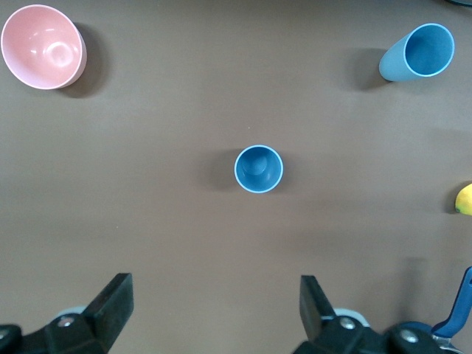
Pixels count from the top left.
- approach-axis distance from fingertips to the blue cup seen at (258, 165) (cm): 40.2
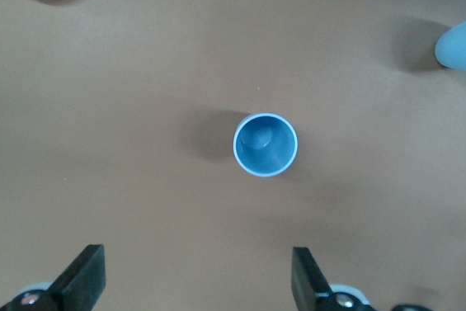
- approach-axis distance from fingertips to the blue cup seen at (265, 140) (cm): 33.0
